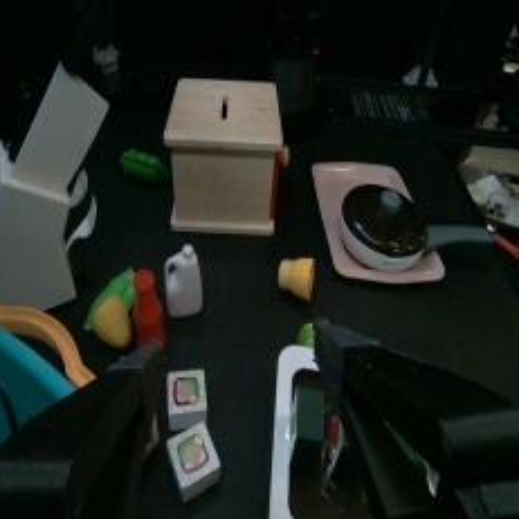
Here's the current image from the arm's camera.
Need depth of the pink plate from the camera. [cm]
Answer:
55.2 cm.
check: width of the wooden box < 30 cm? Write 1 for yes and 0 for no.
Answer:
1
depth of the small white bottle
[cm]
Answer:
37.8 cm.
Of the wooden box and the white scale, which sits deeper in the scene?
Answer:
The wooden box.
